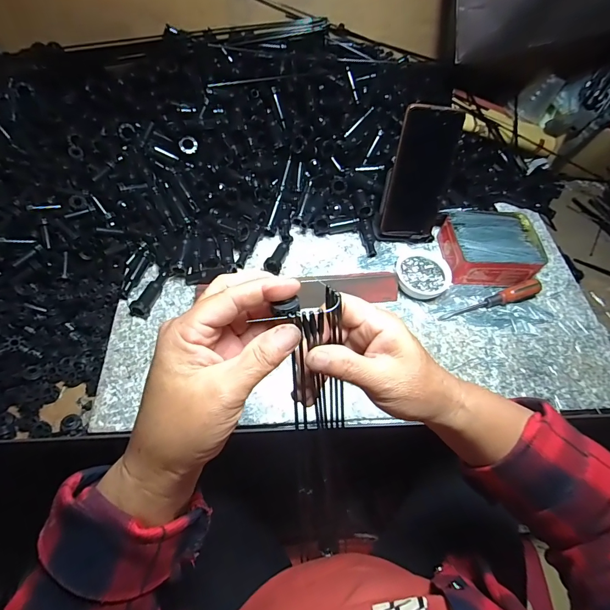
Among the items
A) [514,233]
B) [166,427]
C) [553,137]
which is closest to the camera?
[166,427]

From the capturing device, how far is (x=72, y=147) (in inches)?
20.83

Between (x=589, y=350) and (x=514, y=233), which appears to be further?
(x=514, y=233)

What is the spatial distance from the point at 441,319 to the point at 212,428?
0.378m

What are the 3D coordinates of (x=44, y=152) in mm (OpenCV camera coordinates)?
(-372, -217, 526)

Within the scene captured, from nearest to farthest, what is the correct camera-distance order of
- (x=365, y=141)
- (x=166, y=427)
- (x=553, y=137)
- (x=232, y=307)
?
(x=166, y=427)
(x=232, y=307)
(x=365, y=141)
(x=553, y=137)

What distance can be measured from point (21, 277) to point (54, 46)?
0.430 metres

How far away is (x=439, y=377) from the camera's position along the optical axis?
0.864ft

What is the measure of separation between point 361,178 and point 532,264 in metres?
0.267

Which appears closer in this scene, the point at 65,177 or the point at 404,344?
the point at 404,344

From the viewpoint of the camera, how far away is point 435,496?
0.624 meters

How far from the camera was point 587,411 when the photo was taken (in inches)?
17.43

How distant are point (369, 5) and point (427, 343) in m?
0.541

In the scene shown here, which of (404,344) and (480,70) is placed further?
(480,70)

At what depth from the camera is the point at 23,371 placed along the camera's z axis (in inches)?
16.20

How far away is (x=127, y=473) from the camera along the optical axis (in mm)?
201

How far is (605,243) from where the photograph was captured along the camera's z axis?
2.114ft

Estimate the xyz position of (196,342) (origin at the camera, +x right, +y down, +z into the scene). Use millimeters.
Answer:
(-61, 21, 206)

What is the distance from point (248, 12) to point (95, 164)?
0.342 meters

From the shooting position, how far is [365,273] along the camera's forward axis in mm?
523

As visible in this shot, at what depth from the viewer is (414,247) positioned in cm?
56.1

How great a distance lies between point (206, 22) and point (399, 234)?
45.5 centimetres

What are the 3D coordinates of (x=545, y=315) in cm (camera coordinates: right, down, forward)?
(33.0, 1.5, 50.6)
